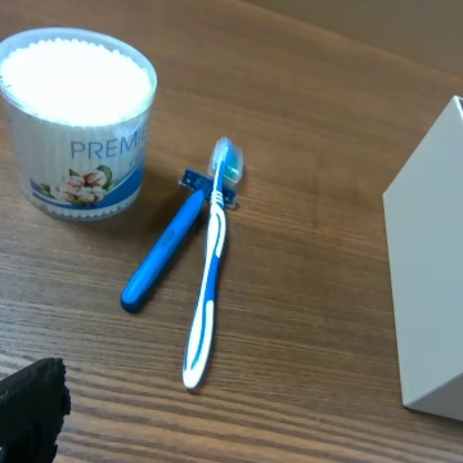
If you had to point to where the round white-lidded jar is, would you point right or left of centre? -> left
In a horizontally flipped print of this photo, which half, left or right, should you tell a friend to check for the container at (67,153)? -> right
